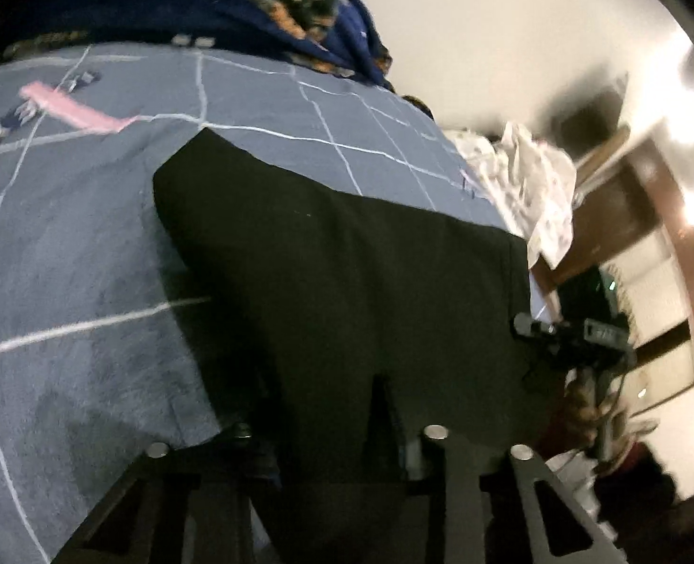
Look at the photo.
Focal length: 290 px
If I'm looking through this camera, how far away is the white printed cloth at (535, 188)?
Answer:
That's 85.0 cm.
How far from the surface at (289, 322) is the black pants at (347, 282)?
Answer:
About 4.1 cm.
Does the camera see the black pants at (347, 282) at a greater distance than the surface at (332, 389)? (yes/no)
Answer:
Yes
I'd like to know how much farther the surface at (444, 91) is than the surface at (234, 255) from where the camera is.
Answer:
60.0 cm behind.
